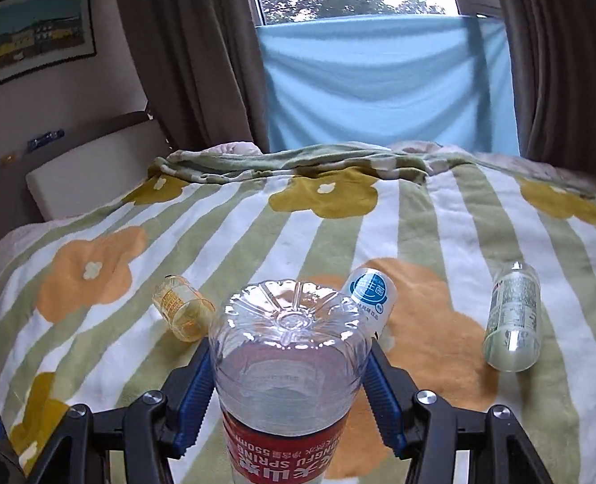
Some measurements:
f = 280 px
1. I want the one farther from the camera, the spot at (314, 151) or the red label @ (285, 452).
1. the red label @ (285, 452) 2. the spot at (314, 151)
2
2. Measured from the camera, is the spot at (271, 220) farther than the spot at (346, 230)?
1. No 2. Yes
2
3. camera to the spot at (362, 240) longer than camera to the spot at (382, 183)?
1. No 2. Yes
1
4. Report the depth value at the pale cup @ (512, 321).
1. 0.069 m 2. 0.179 m 3. 0.043 m 4. 0.111 m
2
